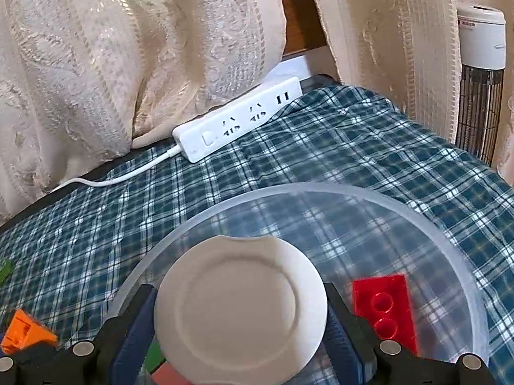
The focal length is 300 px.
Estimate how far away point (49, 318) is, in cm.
24.2
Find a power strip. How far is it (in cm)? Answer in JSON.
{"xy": [206, 134], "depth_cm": 35.8}
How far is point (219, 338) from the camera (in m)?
0.100
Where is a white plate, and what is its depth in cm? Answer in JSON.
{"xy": [241, 308], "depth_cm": 10.6}
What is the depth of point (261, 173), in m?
0.302
